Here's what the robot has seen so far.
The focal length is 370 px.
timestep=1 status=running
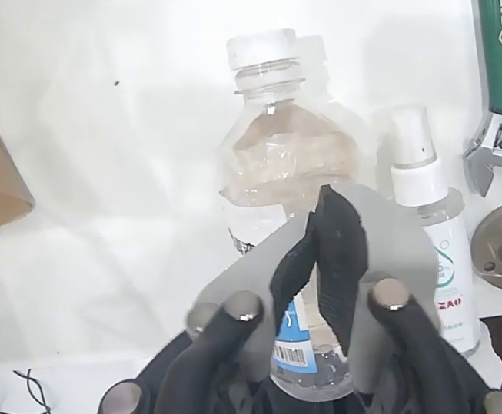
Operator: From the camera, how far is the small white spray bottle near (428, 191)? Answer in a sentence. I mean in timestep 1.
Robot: From where the picture was taken, the small white spray bottle near (428, 191) is about 16.5 centimetres away.
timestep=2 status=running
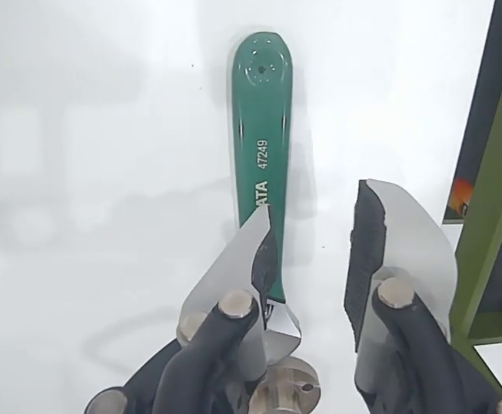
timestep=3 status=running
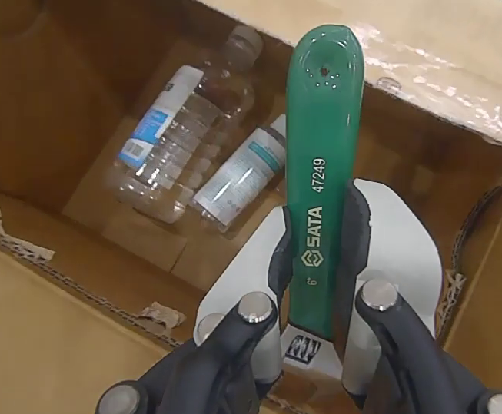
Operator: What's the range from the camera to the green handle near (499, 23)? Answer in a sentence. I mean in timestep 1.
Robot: The green handle near (499, 23) has a depth from the camera of 14.7 centimetres.
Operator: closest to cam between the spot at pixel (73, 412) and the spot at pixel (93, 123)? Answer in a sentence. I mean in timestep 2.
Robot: Of the spot at pixel (73, 412) and the spot at pixel (93, 123), the lower depth value goes to the spot at pixel (93, 123).
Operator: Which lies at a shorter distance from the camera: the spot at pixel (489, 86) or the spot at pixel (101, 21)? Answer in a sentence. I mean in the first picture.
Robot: Between the spot at pixel (489, 86) and the spot at pixel (101, 21), the one closer to the camera is the spot at pixel (489, 86).
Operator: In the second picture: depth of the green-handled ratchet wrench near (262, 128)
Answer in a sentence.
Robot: The range from the camera to the green-handled ratchet wrench near (262, 128) is 13.7 centimetres.
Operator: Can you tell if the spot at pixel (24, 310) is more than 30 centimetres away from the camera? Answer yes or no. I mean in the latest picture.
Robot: no
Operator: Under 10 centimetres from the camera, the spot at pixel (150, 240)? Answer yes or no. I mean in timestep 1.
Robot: no
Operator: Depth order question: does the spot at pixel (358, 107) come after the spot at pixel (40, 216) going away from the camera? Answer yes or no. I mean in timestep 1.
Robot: no
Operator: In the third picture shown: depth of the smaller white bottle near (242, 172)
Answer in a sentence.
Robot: The camera is separated from the smaller white bottle near (242, 172) by 30.5 centimetres.
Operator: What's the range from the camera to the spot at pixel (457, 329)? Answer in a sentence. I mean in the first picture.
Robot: The estimated depth of the spot at pixel (457, 329) from the camera is 18.0 centimetres.
